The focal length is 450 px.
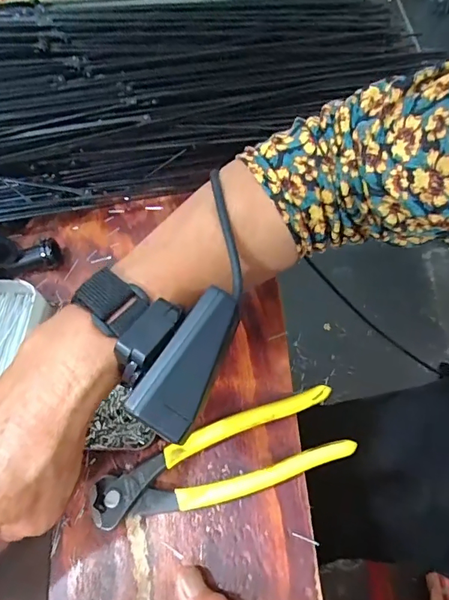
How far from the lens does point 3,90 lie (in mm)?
371

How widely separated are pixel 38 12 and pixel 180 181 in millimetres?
195

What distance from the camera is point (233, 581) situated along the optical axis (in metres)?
0.265

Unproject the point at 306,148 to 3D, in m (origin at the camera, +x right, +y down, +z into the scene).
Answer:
(0.046, -0.085, 0.251)

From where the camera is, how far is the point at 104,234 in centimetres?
39.9

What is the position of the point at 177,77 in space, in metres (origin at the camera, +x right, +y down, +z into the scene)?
(-0.041, -0.195, 0.393)

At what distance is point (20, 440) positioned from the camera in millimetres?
202

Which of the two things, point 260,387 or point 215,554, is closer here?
point 215,554

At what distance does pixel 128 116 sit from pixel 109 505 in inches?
11.80

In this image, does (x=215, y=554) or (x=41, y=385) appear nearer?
(x=41, y=385)

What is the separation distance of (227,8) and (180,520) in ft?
1.417

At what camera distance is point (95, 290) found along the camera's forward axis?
0.734 ft

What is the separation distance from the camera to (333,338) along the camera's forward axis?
1.080 m

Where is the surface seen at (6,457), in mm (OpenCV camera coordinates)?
(-97, 70, 201)

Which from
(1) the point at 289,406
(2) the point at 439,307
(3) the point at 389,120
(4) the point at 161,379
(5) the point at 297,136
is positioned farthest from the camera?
(2) the point at 439,307

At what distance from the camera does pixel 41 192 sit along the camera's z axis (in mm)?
386

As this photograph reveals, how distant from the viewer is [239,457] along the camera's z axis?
0.297 metres

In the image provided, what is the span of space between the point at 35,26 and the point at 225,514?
422 millimetres

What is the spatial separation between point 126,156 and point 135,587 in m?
0.327

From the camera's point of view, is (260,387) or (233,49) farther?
(233,49)

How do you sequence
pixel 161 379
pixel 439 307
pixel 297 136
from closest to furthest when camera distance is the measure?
pixel 161 379 → pixel 297 136 → pixel 439 307

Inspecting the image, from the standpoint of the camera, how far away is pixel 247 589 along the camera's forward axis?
263 millimetres

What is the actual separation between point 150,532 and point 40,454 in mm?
115
